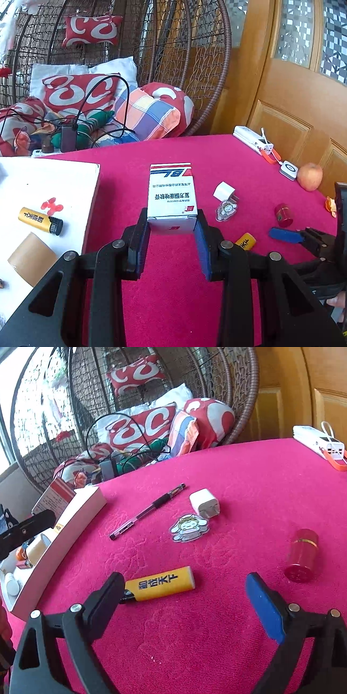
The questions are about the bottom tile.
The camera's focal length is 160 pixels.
the white charger plug at pixel (205, 503), width
Options: 2.1 inches | 3.5 inches | 1.2 inches | 0.7 inches
1.2 inches
Length of the straight line joining the white charger plug at pixel (205, 503) and the red cylinder at pixel (302, 555)?
Options: 8.5 inches | 15.5 inches | 4.7 inches | 2.6 inches
4.7 inches
Estimate the distance between the camera and the white charger plug at pixel (205, 503).
Options: 13.3 inches | 7.3 inches
7.3 inches
